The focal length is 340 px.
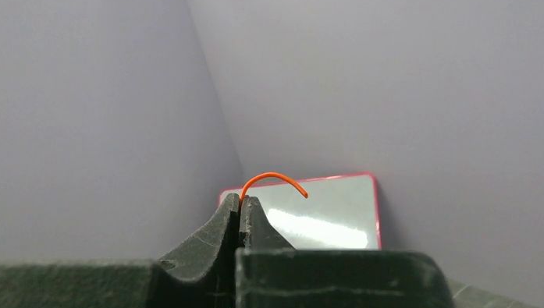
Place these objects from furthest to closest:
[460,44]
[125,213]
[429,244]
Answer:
[125,213] > [429,244] > [460,44]

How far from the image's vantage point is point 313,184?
2.739 ft

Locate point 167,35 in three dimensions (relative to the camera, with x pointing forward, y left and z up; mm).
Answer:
(857, 268, 302)

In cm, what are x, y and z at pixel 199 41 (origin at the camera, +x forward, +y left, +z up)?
(93.6, 20.2, 31.1)

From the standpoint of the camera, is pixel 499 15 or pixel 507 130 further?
pixel 507 130

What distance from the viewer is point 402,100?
0.656m

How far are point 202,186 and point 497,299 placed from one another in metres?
0.752

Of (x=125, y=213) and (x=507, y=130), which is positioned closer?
(x=507, y=130)

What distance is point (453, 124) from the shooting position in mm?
616

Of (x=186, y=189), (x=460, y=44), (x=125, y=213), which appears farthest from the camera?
(x=186, y=189)

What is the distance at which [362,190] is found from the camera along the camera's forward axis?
0.779m

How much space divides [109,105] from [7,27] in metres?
0.232

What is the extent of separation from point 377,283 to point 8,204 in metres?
0.797

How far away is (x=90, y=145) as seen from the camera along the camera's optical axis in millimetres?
737

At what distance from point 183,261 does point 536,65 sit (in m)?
0.604

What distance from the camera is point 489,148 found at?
59.5 centimetres

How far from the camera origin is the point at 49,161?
677 millimetres

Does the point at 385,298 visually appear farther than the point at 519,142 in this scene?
No

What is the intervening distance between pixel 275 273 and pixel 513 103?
2.098 ft

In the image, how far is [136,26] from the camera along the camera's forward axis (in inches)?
31.21

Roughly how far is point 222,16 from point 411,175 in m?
0.582

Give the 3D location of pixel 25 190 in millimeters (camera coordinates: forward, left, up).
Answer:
(647, 493, -73)

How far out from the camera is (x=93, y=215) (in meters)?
0.754
